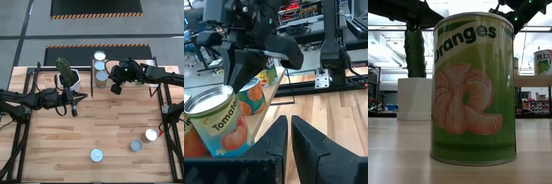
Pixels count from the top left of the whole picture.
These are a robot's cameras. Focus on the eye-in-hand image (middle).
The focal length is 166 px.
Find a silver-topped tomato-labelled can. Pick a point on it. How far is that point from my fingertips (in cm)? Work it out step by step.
Where the fingertips would meet: at (289, 122), depth ≈ 11.0 cm
Silver-topped tomato-labelled can: at (219, 125), depth ≈ 19.7 cm
Ahead = object depth - fingertip depth = 19.7 - 11.0 = 8.7 cm
Right of the fingertips ≈ -7.5 cm
Down from the fingertips ≈ 1.9 cm
Straight-line distance = √(ahead² + right² + down²) = √(8.7² + (-7.5)² + 1.9²) = 11.6 cm
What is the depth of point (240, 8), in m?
0.210
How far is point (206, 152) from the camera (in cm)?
25.4
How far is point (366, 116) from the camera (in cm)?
45.5
